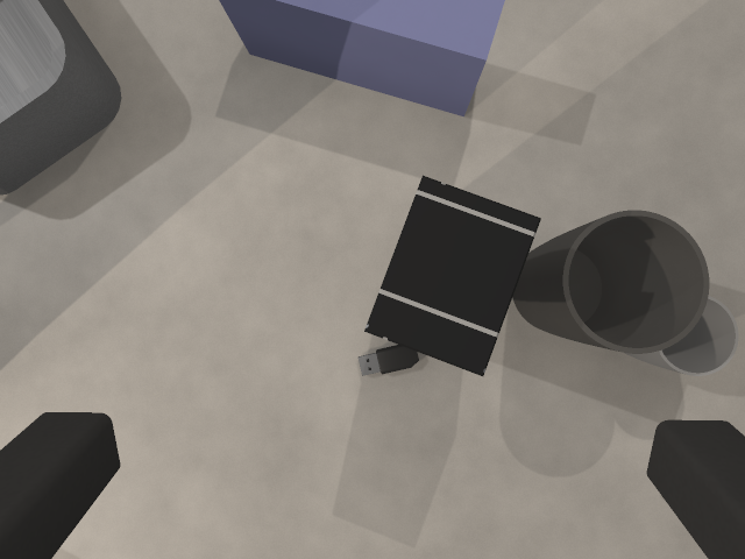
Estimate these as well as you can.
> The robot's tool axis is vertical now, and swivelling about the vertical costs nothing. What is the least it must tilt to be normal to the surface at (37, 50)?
About 0°.
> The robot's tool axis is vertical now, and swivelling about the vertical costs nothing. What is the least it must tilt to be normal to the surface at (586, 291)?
About 0°.
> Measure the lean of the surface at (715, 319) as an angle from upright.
About 1°.
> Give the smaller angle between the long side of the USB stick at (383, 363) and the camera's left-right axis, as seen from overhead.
About 13°.
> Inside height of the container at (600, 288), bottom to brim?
About 10 centimeters.
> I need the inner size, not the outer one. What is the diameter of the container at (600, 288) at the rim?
About 6 centimeters.
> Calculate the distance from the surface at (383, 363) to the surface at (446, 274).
About 14 centimeters.
